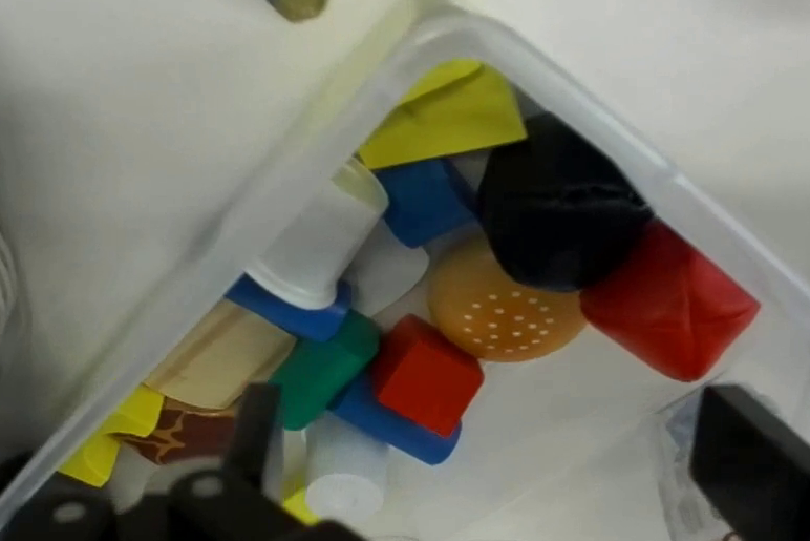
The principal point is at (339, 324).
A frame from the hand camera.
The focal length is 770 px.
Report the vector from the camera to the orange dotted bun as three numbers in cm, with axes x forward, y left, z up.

[31.6, -7.0, 0.1]

